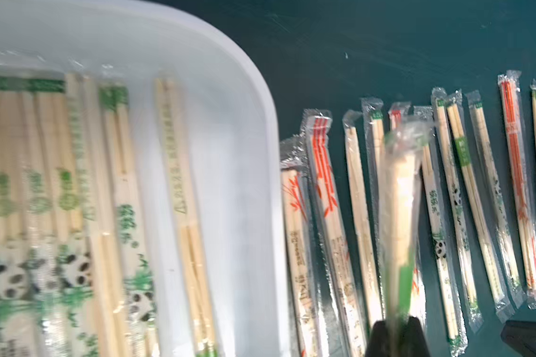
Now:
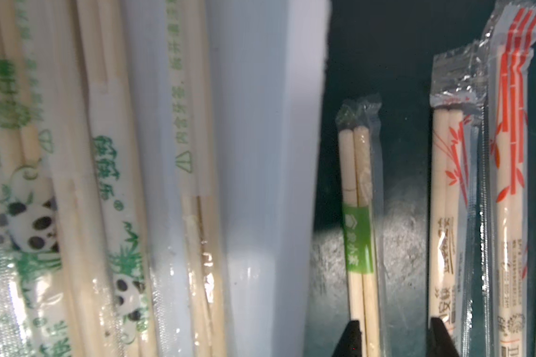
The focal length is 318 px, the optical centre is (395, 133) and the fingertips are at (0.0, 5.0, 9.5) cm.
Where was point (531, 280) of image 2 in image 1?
[354, 261]
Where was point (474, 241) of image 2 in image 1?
[315, 242]
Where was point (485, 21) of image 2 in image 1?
[299, 124]
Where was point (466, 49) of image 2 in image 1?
[291, 139]
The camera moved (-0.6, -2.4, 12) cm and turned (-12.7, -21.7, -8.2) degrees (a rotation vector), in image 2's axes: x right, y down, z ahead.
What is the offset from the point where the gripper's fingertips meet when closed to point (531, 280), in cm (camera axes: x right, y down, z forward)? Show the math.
Same point in image 1: (354, 261)
Lens distortion: small
Without the rotation = (354, 261) rotated by (12.7, 21.7, 8.2) degrees = (463, 187)
Disparity in y = 187 - 280 = -93 px
Pixels from centre = 187 - 133 = 54 px
Depth = (focal length * move down - pixels from centre * move ahead) / disparity = (318 * (-2.4) - 54 * 12) / (-93) = (-763.2 - 648) / (-93) = -1411.2 / (-93) = 15.2 cm
Right of the camera ~ 6.5 cm
Down from the camera ~ 6.6 cm
Offset = (right, down, depth) - fingertips = (6.5, 6.6, 15.2) - (0.0, 5.0, 9.5) = (6.5, 1.6, 5.7) cm
Between the fingers? no
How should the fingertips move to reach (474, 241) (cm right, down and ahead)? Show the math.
Same point in image 1: (315, 242)
Lens distortion: small
Without the rotation = (315, 242) rotated by (12.7, 21.7, 8.2) degrees = (429, 162)
Disparity in y = 162 - 241 = -79 px
Pixels from centre = 162 - 133 = 29 px
Depth = (focal length * move down - pixels from centre * move ahead) / disparity = (318 * (-2.4) - 29 * 12) / (-79) = (-763.2 - 348) / (-79) = -1111.2 / (-79) = 14.1 cm
Right of the camera ~ 3.5 cm
Down from the camera ~ 4.5 cm
Offset = (right, down, depth) - fingertips = (3.5, 4.5, 14.1) - (0.0, 5.0, 9.5) = (3.5, -0.5, 4.6) cm
Between the fingers? no
